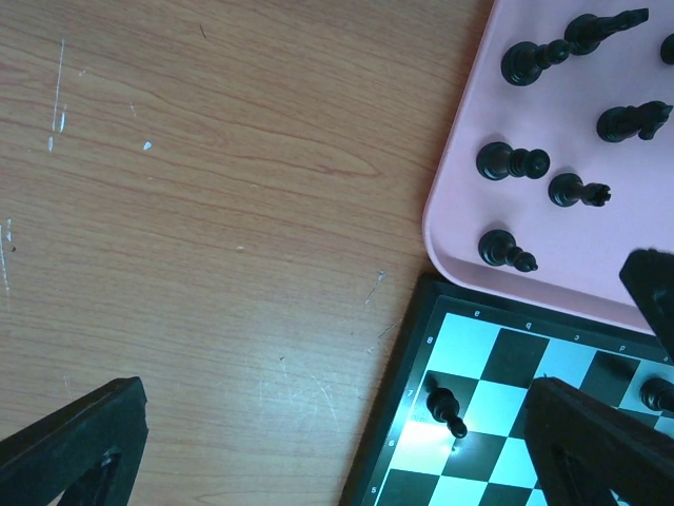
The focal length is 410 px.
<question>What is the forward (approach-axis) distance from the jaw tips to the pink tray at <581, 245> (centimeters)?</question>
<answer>The pink tray at <581, 245> is 13.8 centimeters ahead.</answer>
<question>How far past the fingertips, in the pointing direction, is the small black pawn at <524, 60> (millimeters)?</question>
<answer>Roughly 136 millimeters ahead of the tips.</answer>
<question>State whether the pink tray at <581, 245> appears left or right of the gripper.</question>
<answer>The answer is right.</answer>
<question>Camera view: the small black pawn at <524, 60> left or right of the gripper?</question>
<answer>Pretty sure it's right.</answer>
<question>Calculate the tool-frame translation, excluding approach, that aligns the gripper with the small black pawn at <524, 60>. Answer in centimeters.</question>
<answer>It's 8.7 centimeters right and 7.4 centimeters up.</answer>
